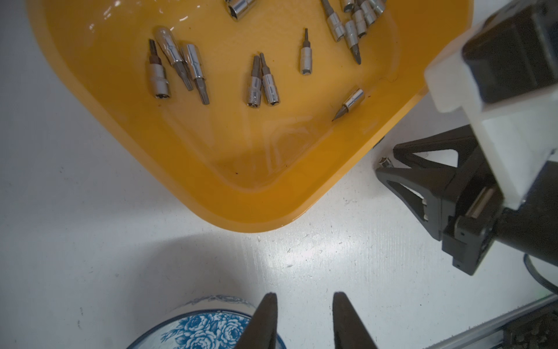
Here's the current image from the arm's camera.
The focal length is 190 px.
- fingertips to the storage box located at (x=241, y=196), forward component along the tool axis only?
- 3 inches
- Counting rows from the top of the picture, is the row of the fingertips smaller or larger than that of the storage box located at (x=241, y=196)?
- Larger
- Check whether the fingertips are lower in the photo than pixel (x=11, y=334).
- No
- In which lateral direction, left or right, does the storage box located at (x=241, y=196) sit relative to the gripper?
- Left
